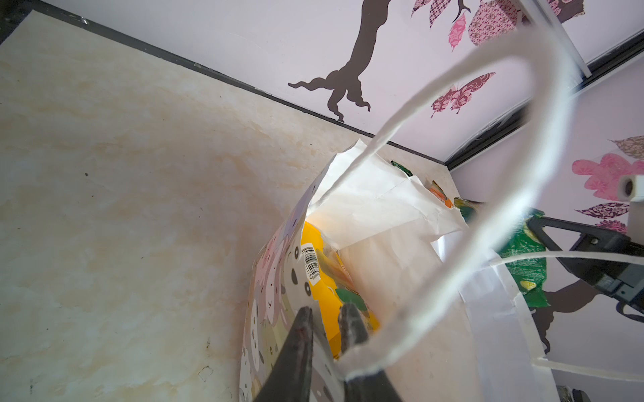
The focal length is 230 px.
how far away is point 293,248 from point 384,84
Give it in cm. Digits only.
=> 60
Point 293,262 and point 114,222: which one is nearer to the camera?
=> point 293,262
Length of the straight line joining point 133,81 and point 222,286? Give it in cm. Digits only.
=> 36
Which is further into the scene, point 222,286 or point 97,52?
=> point 97,52
